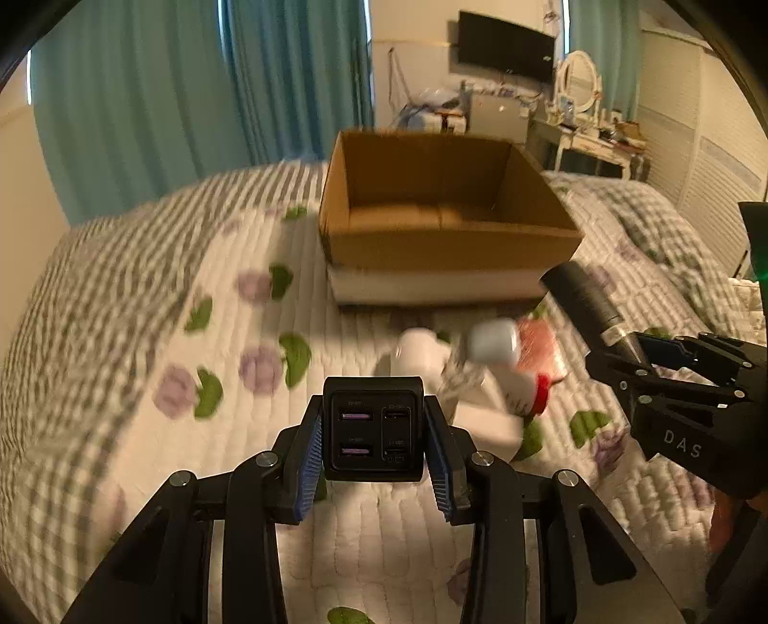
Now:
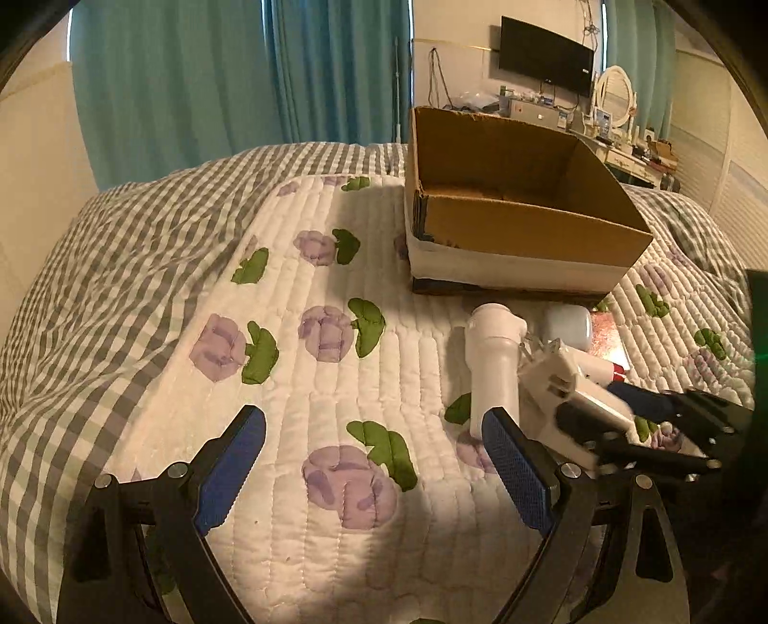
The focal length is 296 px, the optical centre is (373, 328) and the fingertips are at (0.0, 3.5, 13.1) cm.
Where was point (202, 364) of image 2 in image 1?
[162, 406]
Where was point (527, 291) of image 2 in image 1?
[456, 304]
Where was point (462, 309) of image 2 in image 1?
[387, 329]
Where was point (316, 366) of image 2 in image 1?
[253, 400]
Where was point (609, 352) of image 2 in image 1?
[542, 359]
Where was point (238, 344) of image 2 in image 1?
[190, 388]
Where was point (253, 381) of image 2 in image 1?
[203, 418]
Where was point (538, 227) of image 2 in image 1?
[454, 244]
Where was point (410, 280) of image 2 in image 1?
[336, 306]
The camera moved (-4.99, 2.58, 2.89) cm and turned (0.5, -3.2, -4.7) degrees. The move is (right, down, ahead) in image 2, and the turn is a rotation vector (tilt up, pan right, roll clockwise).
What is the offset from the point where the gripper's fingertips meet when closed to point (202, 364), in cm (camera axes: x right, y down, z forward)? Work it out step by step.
In image 1: (162, 406)
Lens distortion: too large to triangulate
Estimated depth ≈ 14.6 cm
Right of the camera ≈ -9.7 cm
Down from the camera ≈ 2.0 cm
From the fingertips = (right, down, depth) − fingertips = (-9.7, 2.0, 14.6) − (0.0, 3.5, 13.1) = (-9.7, -1.5, 1.5) cm
Would the fingertips close on that exact spot? no
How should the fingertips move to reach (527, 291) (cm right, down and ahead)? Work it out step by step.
In image 1: (456, 304)
Lens distortion: too large to triangulate
Estimated depth ≈ 24.4 cm
Right of the camera ≈ 14.2 cm
Down from the camera ≈ -3.4 cm
From the fingertips = (right, down, depth) − fingertips = (14.2, -3.4, 24.4) − (0.0, 3.5, 13.1) = (14.2, -6.9, 11.3) cm
Would the fingertips close on that exact spot? no
